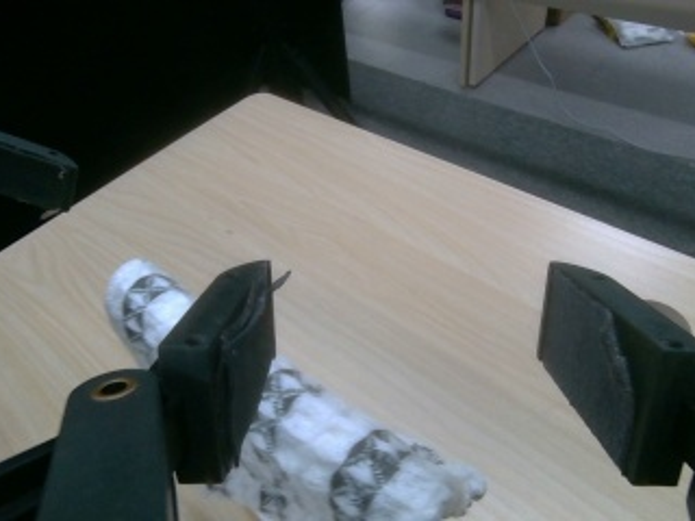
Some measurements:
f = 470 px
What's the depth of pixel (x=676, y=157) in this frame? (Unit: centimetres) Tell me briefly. Around 132.7cm.
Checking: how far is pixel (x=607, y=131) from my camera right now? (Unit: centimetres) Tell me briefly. The depth is 144.4cm.
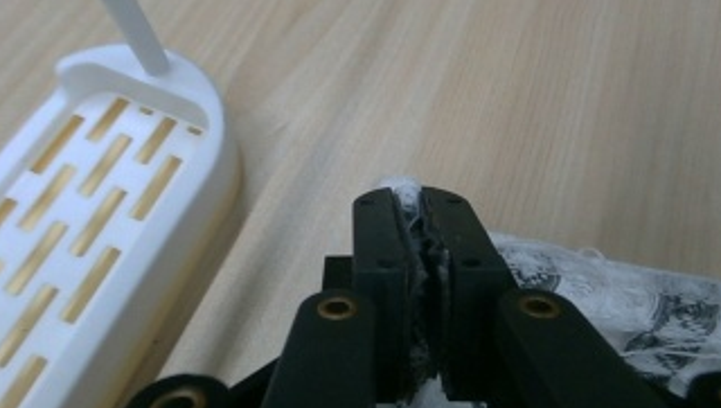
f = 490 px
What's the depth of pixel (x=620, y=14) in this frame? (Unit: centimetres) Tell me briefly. Around 19.0cm.
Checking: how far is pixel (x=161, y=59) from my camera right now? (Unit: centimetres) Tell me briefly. The depth is 13.8cm.
